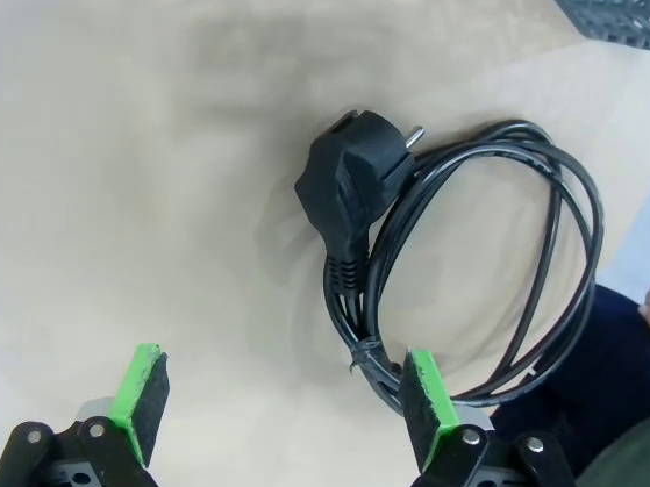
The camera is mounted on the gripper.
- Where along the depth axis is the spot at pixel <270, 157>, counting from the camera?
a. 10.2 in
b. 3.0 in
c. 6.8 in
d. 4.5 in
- c. 6.8 in
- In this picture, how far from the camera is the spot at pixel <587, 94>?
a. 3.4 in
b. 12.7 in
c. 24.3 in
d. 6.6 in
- d. 6.6 in
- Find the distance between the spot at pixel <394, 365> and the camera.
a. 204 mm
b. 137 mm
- a. 204 mm
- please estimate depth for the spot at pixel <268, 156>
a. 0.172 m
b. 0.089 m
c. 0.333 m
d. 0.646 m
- a. 0.172 m
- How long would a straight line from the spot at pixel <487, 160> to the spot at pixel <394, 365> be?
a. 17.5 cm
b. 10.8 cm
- b. 10.8 cm
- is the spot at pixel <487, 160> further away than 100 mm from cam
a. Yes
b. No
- a. Yes
